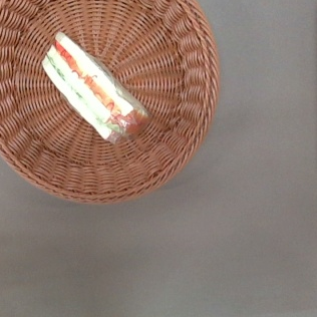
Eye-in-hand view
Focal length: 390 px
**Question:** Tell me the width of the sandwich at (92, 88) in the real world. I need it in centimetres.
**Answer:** 5.4 centimetres

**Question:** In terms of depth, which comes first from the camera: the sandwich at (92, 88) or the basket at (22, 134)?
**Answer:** the sandwich

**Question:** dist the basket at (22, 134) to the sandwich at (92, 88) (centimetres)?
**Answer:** 14.5 centimetres

